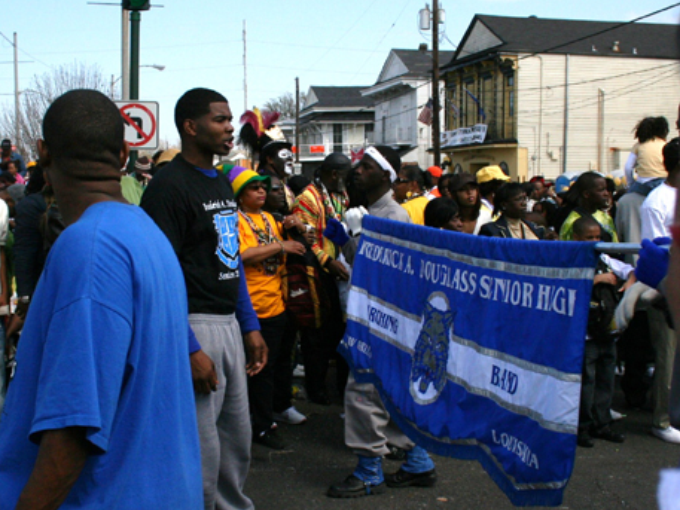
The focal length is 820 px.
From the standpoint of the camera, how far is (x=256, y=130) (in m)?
9.27

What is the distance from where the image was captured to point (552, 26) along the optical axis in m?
46.7

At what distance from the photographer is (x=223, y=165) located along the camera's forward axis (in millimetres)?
7484

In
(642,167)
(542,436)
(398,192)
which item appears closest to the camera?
(542,436)

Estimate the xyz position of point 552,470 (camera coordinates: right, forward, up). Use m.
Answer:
(0.74, 2.88, -0.75)

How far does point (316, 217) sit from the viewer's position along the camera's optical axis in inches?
300

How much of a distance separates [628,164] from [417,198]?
7.04 feet

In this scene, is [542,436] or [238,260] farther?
[238,260]

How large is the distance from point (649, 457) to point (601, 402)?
0.66 meters

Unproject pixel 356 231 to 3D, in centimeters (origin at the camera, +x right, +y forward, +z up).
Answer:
(13, 671, 19)

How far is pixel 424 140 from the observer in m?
54.2

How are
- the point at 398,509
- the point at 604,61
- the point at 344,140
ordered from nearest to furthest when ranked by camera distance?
the point at 398,509 < the point at 604,61 < the point at 344,140

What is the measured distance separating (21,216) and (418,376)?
325 centimetres

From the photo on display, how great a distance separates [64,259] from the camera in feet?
6.40

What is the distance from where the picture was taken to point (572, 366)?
2.77 metres

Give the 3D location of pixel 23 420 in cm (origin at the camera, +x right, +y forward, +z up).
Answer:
(-75, 195, -39)

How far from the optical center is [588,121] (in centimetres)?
4352

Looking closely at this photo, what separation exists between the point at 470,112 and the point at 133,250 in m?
48.2

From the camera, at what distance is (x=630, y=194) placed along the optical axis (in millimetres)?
6988

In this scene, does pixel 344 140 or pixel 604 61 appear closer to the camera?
pixel 604 61

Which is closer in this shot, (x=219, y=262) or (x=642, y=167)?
(x=219, y=262)

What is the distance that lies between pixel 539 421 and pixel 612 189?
10.6 meters

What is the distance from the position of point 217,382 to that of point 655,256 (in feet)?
7.96
